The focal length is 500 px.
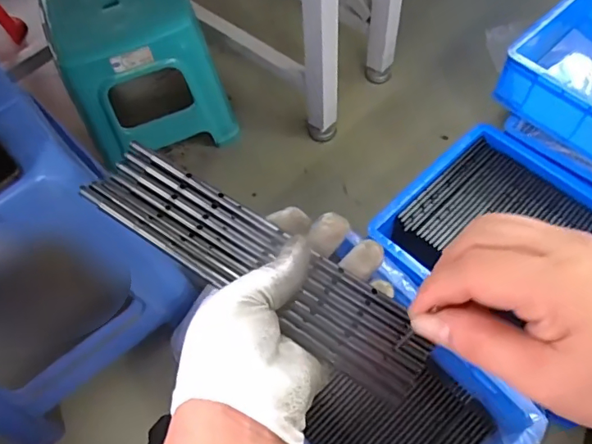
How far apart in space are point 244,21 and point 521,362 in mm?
1122

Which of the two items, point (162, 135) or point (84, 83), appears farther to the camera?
point (162, 135)

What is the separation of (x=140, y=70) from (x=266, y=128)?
27.2 cm

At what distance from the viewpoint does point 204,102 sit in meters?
0.915

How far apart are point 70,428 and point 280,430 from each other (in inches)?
26.63

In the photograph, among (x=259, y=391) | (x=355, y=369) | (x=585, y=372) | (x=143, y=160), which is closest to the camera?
(x=585, y=372)

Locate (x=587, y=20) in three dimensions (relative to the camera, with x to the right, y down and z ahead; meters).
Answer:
(0.565, -0.392, 0.972)

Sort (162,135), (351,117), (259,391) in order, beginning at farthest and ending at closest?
(351,117) > (162,135) > (259,391)

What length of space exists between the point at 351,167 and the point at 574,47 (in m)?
0.495

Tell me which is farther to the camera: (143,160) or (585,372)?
(143,160)

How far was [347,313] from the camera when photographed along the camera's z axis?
302 millimetres

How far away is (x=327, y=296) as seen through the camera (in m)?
0.304

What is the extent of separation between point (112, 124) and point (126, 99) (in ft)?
0.813

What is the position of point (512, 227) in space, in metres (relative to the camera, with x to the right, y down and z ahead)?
(0.103, 0.003, 0.238)

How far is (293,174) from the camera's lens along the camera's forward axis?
95.9cm

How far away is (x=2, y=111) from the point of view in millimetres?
515

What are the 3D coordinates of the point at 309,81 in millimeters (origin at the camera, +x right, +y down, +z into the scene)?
(25, -259, 924)

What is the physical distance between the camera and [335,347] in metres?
0.294

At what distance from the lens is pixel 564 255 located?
8.45 inches

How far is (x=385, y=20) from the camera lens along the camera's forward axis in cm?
95.1

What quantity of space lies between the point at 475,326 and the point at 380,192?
28.68 inches

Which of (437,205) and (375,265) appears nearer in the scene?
(375,265)

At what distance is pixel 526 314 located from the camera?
213 millimetres
